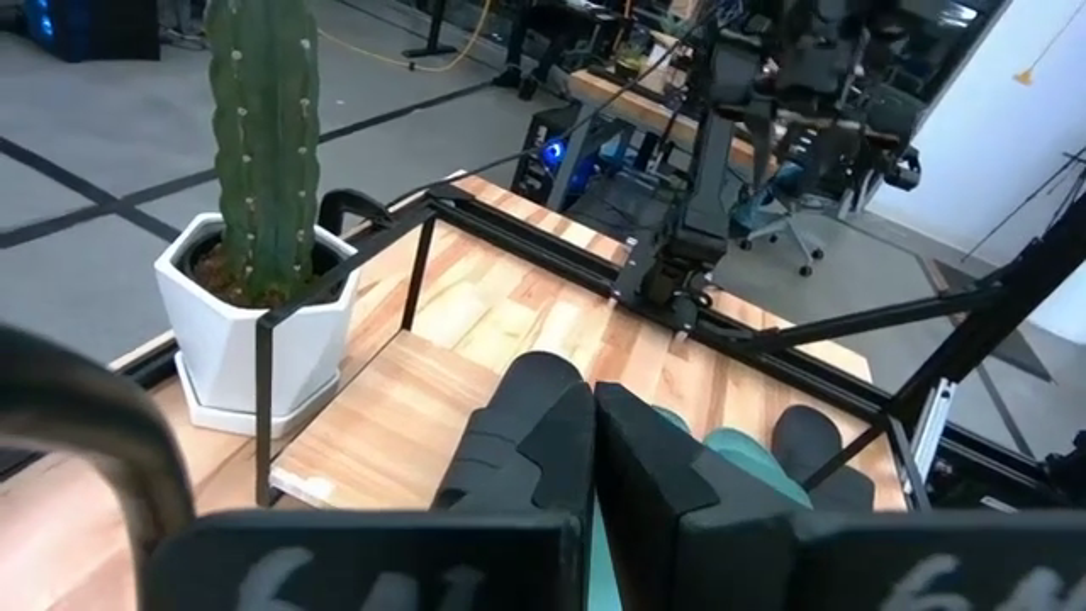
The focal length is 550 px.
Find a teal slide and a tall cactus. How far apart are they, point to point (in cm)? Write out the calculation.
Teal slide: at (733, 438), depth ≈ 51.9 cm
Tall cactus: at (262, 31), depth ≈ 31.9 cm
Difference in the image plane ≈ 44.7 cm
Depth difference = 51.9 − 31.9 = 20.0 cm
Straight-line distance = √(difference in the image plane² + depth difference²) = √(44.7² + 20.0²) = 49.0 cm
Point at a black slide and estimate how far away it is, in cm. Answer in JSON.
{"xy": [808, 442], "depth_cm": 63.2}
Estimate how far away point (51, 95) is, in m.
2.505
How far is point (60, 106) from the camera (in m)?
2.449
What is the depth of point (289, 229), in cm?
39.5
